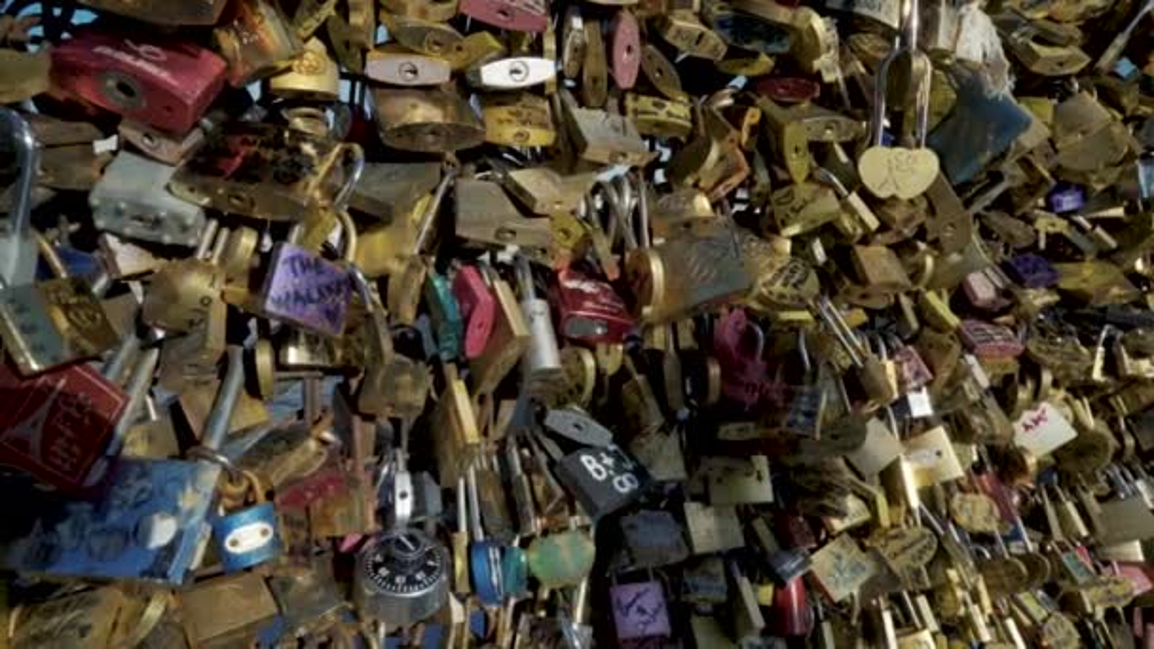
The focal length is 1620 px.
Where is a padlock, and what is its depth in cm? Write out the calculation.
Pixel: (264, 171)
Edge pixels: (169, 181), (355, 167)
Span in pixels = sqrt((355 - 169)^2 + (181 - 167)^2) = 187 px
Actual span ≈ 7.5 cm
Distance from the camera = focal length * actual span / span in pixels = 1620 * 7.5 / 187 = 65.0 cm
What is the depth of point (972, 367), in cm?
92.1
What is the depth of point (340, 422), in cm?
72.1
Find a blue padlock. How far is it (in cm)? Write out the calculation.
Pixel: (247, 532)
Edge pixels: (234, 572), (262, 490)
Span in pixels = sqrt((262 - 234)^2 + (572 - 490)^2) = 87 px
Actual span ≈ 3.4 cm
Distance from the camera = focal length * actual span / span in pixels = 1620 * 3.4 / 87 = 63.3 cm
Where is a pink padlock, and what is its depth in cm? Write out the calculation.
Pixel: (741, 359)
Edge pixels: (731, 312), (752, 407)
Span in pixels = sqrt((752 - 731)^2 + (407 - 312)^2) = 97 px
Actual span ≈ 4.7 cm
Distance from the camera = focal length * actual span / span in pixels = 1620 * 4.7 / 97 = 78.5 cm
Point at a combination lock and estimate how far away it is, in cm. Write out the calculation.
Pixel: (403, 577)
Edge pixels: (367, 613), (435, 541)
Span in pixels = sqrt((435 - 367)^2 + (613 - 541)^2) = 99 px
Actual span ≈ 4.3 cm
Distance from the camera = focal length * actual span / span in pixels = 1620 * 4.3 / 99 = 70.4 cm
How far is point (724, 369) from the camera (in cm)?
78.5
